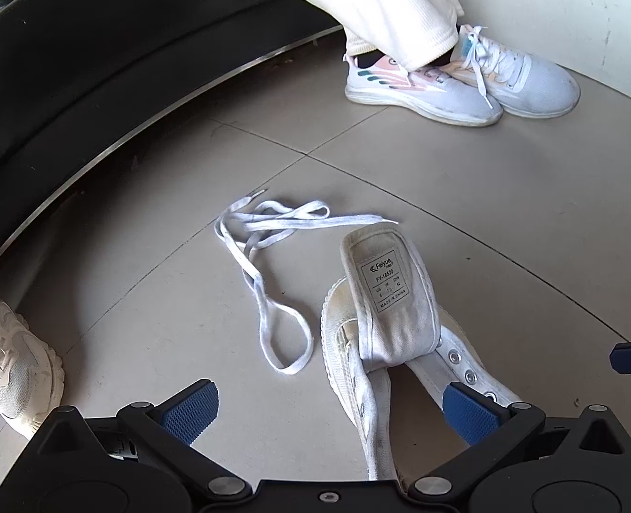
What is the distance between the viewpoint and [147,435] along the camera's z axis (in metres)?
0.074

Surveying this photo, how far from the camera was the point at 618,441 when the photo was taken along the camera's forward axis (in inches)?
2.18

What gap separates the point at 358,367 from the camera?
176mm

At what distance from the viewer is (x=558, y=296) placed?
258 mm

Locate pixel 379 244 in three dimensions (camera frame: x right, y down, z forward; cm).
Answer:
(3.3, -0.6, 18.5)

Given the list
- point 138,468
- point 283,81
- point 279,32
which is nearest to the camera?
point 138,468

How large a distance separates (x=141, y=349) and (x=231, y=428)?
0.133 meters

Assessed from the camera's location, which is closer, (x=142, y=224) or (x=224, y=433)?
(x=224, y=433)

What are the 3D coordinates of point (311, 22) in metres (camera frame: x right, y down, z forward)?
(-0.014, -0.424, 0.548)

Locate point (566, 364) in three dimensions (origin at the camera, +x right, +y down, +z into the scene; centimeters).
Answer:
(19.4, 7.8, 21.9)

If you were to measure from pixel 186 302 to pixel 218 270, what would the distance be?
46 millimetres

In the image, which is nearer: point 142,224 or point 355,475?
point 355,475

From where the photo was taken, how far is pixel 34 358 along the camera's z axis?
0.849ft

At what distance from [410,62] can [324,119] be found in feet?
0.527

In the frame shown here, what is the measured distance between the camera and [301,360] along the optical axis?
10.48 inches

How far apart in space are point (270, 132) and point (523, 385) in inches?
18.86

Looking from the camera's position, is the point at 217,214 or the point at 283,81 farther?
the point at 283,81

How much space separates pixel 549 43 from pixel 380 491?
37.48 inches

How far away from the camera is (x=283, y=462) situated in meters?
0.221

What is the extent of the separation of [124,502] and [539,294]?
0.315 m

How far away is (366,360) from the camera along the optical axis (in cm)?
18.0

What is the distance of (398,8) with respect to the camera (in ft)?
1.222

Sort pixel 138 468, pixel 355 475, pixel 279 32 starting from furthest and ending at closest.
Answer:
pixel 279 32 > pixel 355 475 > pixel 138 468
